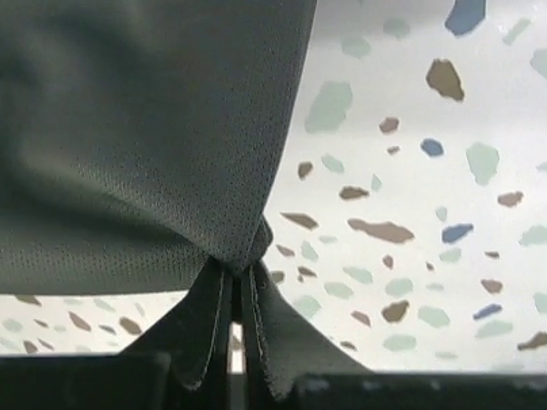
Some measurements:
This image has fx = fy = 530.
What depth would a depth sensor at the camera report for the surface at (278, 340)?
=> 8.5 centimeters
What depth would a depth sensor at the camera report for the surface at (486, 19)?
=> 18.9 centimeters
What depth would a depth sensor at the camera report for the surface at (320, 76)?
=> 21.5 centimeters
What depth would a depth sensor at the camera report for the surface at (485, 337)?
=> 29.6 centimeters
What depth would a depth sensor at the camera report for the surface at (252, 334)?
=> 8.8 centimeters
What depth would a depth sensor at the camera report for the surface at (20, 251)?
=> 14.9 centimeters
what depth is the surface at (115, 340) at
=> 37.5 centimeters
